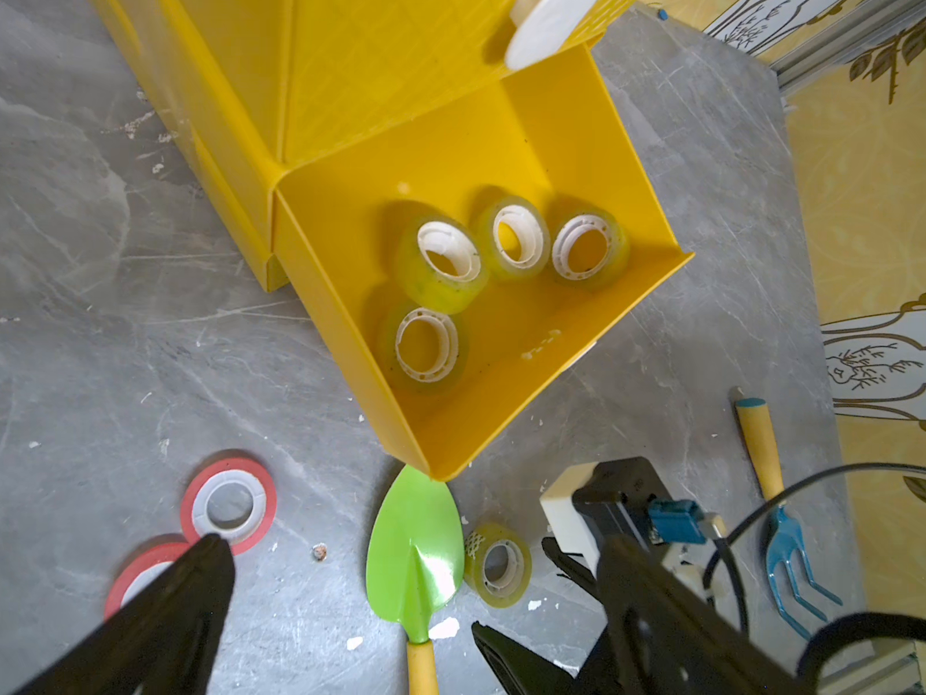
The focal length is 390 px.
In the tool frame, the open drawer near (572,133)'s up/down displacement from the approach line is 8.5cm up.
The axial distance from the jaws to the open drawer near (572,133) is 19.9cm.
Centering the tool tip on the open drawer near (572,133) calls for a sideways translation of 9.9cm to the right.
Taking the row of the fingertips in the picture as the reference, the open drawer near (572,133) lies above it.
